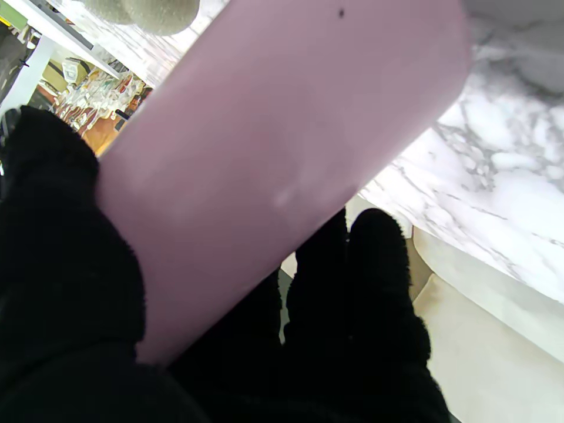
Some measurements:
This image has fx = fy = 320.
[request] If I drew a straight line from point (495, 40) to point (425, 226), how long would it be? Report lengths in centimeters.
[reply] 28.4
[request] Work out how far point (557, 400) is from the camera's viewpoint. Report lengths in centimeters.
[reply] 40.9
[request] Kindly provide the distance between point (458, 376) and point (452, 173). Report lengths in centimeters.
[reply] 37.5
[request] Is it the case that point (458, 376) lies farther from the camera than point (425, 226)? (Y/N)
[reply] Y
[request] Which has the larger distance to the camera, point (493, 120) or point (386, 170)?
[reply] point (386, 170)
[request] Is point (452, 173) nearer the camera than point (495, 40), or is it the reverse?
[reply] point (495, 40)
[request] Point (386, 170) from point (493, 120), distance? Report lengths in centimeters.
[reply] 14.4
